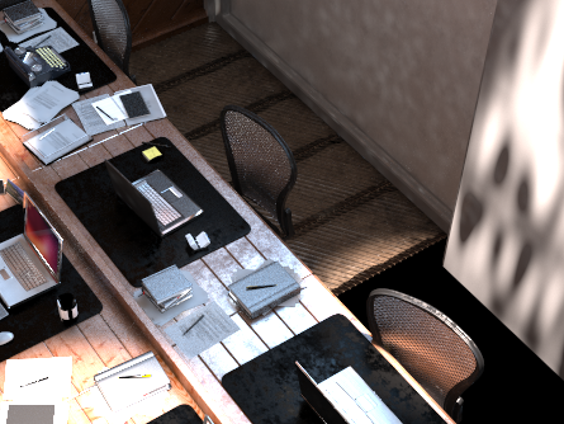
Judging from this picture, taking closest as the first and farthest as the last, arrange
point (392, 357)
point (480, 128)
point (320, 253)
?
point (392, 357)
point (480, 128)
point (320, 253)

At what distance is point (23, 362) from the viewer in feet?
16.3

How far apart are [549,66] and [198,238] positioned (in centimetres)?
182

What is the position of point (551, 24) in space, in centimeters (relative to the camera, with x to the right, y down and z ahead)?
(113, -78, 480)

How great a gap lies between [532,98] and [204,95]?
285 cm

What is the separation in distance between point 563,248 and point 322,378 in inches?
52.0

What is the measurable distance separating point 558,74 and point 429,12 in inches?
50.2

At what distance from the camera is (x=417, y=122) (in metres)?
6.50

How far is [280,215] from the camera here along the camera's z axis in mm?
5816

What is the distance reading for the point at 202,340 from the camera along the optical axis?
5091 millimetres

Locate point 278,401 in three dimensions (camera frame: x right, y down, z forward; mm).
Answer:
(-18, 821, 4869)

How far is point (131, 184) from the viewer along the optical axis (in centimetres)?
536

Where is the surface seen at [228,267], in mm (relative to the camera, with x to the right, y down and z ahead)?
(-257, 266, 5401)

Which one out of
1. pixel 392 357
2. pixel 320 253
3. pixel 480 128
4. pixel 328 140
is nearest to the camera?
pixel 392 357

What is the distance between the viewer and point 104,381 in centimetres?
485

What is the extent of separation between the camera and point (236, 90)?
24.5ft

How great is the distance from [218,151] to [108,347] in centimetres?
227

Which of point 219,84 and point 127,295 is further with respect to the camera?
point 219,84

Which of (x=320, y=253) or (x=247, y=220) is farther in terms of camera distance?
(x=320, y=253)

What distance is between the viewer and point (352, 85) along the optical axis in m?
6.92

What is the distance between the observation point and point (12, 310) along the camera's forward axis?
516 centimetres

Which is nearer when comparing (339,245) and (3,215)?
(3,215)

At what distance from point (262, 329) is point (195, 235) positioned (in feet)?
2.17
